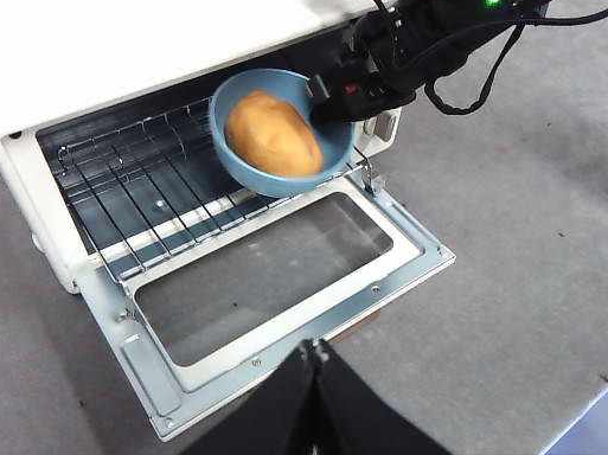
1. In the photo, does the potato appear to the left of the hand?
yes
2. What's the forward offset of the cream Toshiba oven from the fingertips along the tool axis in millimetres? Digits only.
270
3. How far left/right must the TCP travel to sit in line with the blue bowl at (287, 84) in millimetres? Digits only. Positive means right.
-24
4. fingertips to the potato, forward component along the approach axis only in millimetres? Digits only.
345
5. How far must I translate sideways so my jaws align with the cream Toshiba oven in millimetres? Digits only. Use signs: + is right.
-150
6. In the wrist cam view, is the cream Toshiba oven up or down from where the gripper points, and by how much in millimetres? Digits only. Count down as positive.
-57
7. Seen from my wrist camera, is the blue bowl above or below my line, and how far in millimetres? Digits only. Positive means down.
-40
